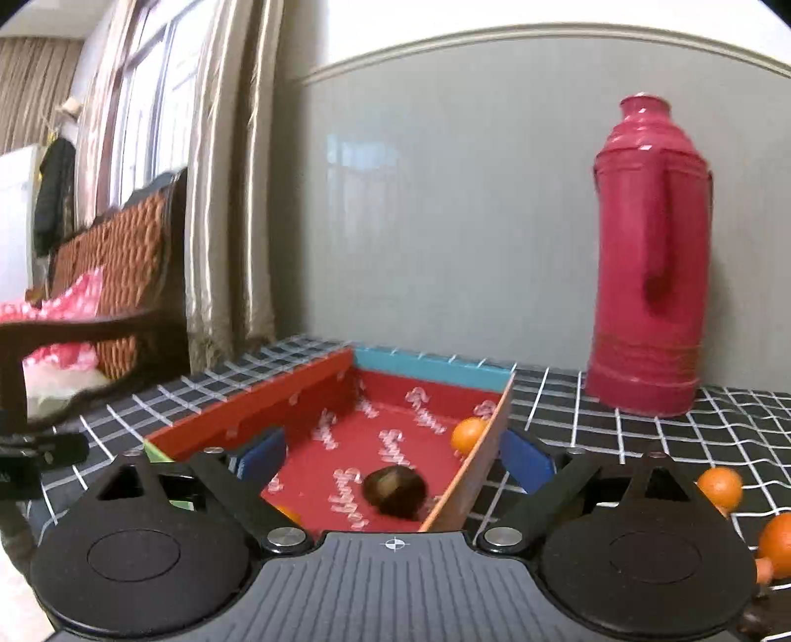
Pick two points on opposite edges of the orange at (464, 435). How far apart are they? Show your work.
Physical span ≈ 3.0 cm
Edges: (456, 450), (476, 417)
Span in the image = sqrt((476 - 456)^2 + (450 - 417)^2) = 39 px
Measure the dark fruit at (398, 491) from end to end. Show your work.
Physical span ≈ 4.1 cm
Edges: (362, 484), (427, 497)
Span in the image = sqrt((427 - 362)^2 + (497 - 484)^2) = 66 px
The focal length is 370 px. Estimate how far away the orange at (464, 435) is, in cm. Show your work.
Depth = focal length * physical span / span in the image = 370 * 3.0 / 39 = 28.5 cm
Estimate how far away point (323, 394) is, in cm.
33.7
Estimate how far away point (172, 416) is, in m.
0.334
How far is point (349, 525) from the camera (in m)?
0.202
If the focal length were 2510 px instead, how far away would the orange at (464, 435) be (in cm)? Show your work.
Depth = focal length * physical span / span in the image = 2510 * 3.0 / 39 = 193.1 cm
